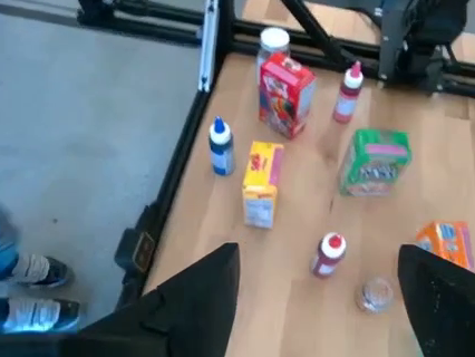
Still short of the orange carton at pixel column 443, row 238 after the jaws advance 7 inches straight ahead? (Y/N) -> Y.
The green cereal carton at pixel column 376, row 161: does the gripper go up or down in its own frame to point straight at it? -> down
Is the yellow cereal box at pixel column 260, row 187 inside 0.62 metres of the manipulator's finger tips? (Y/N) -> Y.
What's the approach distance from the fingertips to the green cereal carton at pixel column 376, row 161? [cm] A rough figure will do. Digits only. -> 38
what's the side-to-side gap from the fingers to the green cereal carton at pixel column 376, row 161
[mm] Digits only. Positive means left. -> -105
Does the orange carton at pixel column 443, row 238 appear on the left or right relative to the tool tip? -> right
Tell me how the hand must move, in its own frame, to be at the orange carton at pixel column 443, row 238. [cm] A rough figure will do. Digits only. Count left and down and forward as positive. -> -17, 13, 28
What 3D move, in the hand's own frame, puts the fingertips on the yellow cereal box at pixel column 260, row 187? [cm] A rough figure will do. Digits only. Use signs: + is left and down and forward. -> 5, 8, 31
